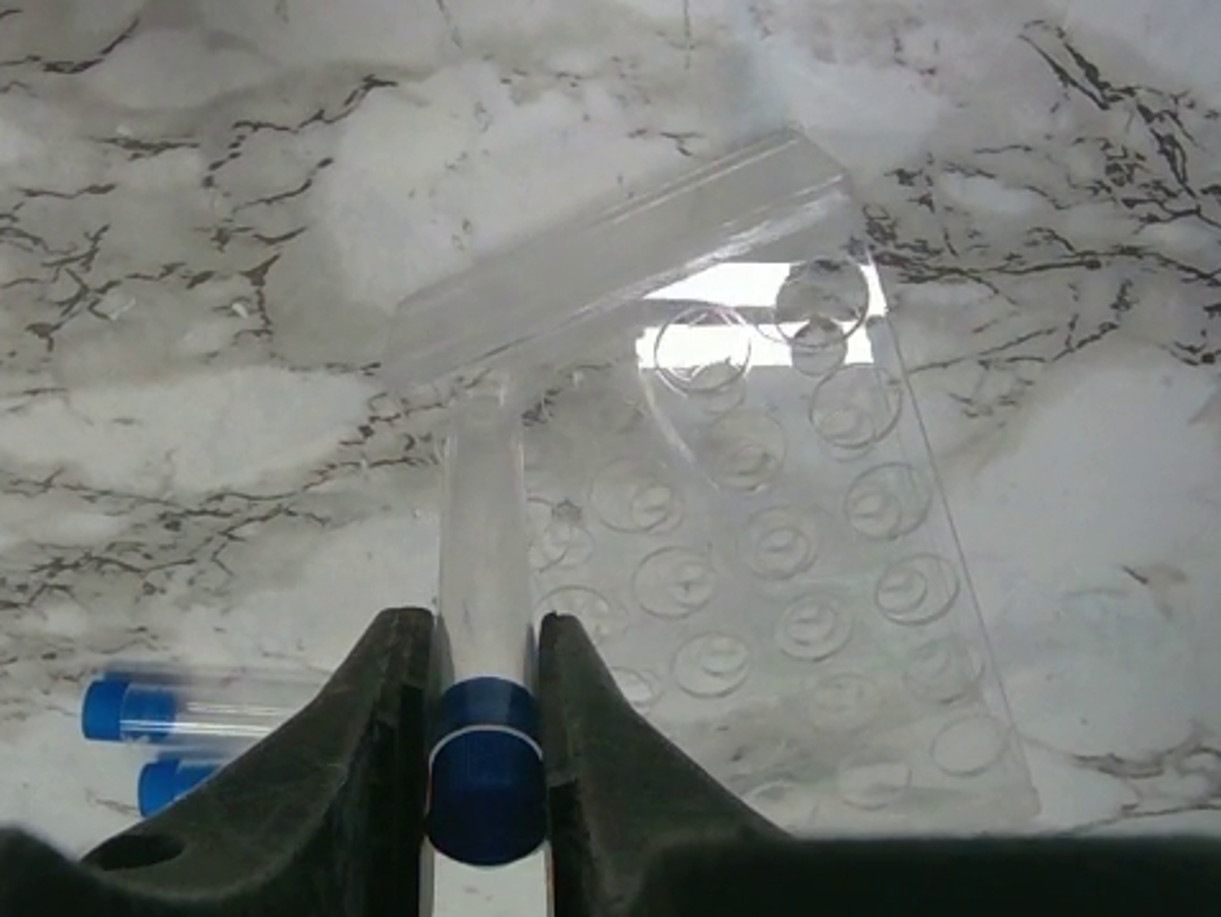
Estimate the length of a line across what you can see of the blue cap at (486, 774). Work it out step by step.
True span ≈ 2.0 cm
Edge pixels: (486, 678), (486, 864)
Span in pixels = 864 − 678 = 186 px
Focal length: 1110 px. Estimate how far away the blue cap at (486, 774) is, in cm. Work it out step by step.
Depth = focal length × true span / span in pixels = 1110 × 2.0 / 186 = 11.9 cm
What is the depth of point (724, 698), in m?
0.242
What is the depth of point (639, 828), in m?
0.077
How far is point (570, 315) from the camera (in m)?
0.197
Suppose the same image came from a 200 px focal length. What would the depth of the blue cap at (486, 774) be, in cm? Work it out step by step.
Depth = focal length × true span / span in pixels = 200 × 2.0 / 186 = 2.2 cm
